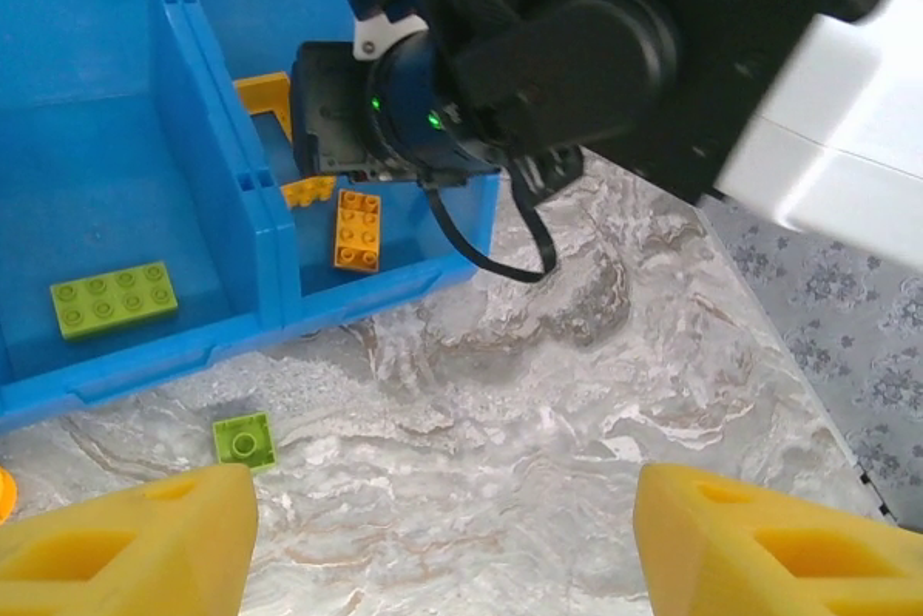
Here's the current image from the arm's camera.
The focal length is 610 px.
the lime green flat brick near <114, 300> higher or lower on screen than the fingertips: Higher.
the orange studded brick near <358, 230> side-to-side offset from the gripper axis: Left: 0.062 meters.
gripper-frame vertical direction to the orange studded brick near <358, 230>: Down.
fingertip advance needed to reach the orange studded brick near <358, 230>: 0.340 meters.
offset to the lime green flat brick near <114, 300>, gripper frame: Left: 0.195 meters, down: 0.099 meters and forward: 0.244 meters.
